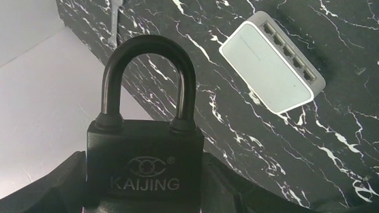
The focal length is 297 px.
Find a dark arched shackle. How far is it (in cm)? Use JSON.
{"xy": [187, 91], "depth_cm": 12.8}
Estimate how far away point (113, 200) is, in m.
0.13
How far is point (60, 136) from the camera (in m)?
0.76
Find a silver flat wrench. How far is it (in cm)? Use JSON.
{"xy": [113, 12], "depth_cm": 53.8}
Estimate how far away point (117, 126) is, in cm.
13.0
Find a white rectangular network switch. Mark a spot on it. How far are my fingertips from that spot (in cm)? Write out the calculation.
Where the fingertips would meet: at (133, 156), depth ≈ 14.9 cm
White rectangular network switch: at (272, 60), depth ≈ 29.7 cm
Ahead = object depth − fingertip depth = 29.7 − 14.9 = 14.8 cm
Right of the fingertips ≈ 13.2 cm
Down from the fingertips ≈ -7.9 cm
Distance = √(ahead² + right² + down²) = √(14.8² + 13.2² + (-7.9)²) = 21.3 cm
